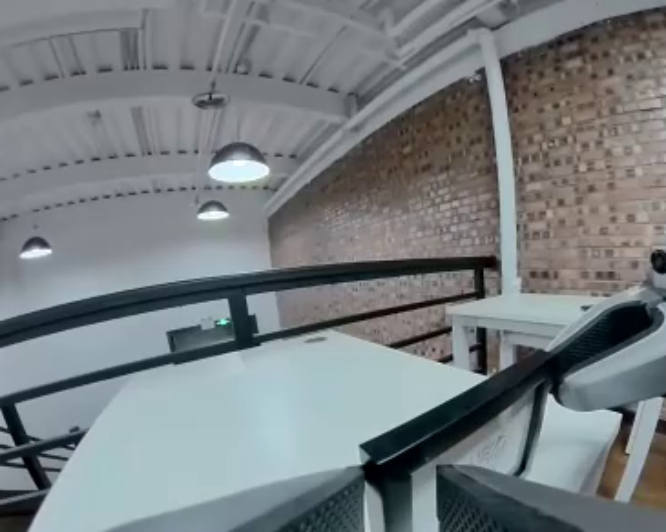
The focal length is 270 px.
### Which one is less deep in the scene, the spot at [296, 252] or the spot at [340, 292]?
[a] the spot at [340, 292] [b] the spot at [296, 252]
[a]

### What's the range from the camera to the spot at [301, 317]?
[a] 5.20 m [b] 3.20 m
[a]

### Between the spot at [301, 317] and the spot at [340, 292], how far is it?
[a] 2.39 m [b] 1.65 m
[b]

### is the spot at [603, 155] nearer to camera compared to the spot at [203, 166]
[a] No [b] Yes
[b]

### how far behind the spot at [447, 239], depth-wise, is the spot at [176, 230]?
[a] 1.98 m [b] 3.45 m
[b]

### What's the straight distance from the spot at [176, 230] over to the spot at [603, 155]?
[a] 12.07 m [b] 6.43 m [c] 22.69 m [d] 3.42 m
[b]

